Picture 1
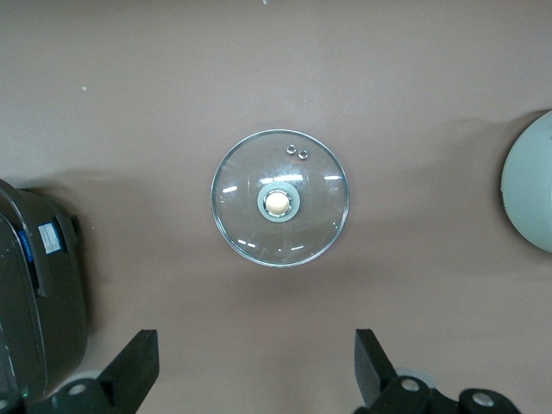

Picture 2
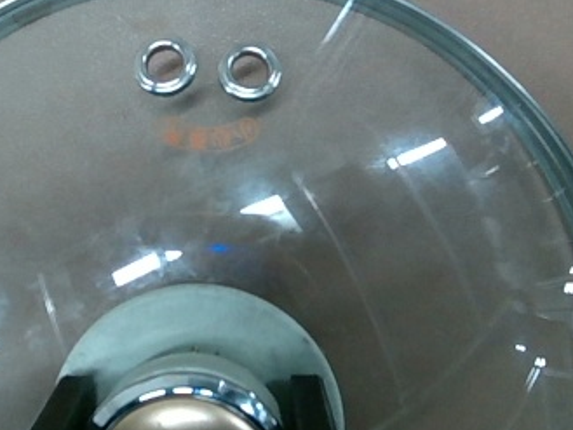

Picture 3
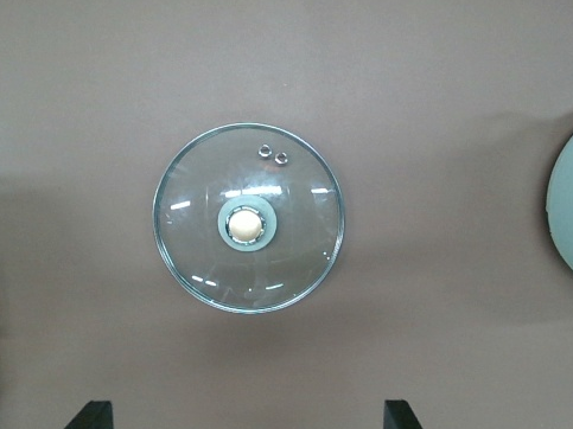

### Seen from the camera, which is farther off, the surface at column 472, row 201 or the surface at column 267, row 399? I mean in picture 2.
the surface at column 472, row 201

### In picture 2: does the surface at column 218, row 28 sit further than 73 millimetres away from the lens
yes

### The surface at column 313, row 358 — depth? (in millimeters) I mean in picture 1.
around 624 millimetres

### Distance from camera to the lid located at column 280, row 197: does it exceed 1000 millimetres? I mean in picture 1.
no

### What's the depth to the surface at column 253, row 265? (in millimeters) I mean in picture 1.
around 604 millimetres

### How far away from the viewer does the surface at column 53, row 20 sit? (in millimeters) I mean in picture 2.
around 176 millimetres

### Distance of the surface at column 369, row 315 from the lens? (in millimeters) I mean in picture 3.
around 594 millimetres

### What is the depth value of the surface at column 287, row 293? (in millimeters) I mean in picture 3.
around 586 millimetres

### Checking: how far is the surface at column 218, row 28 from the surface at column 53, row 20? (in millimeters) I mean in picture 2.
around 45 millimetres

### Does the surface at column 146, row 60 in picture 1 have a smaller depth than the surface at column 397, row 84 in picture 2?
no

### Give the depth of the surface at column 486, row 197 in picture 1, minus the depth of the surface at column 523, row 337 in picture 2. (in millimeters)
369 millimetres

